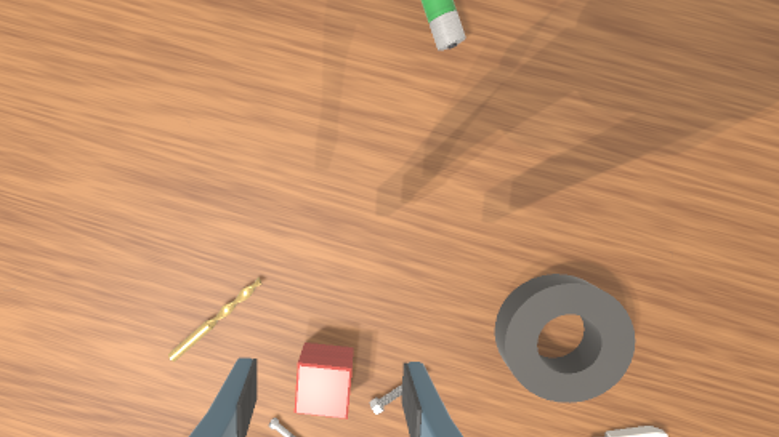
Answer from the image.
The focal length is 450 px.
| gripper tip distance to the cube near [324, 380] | 95 millimeters. |
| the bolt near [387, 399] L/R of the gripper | Right. |
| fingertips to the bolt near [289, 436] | 145 millimeters. |
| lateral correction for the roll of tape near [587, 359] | Right. |
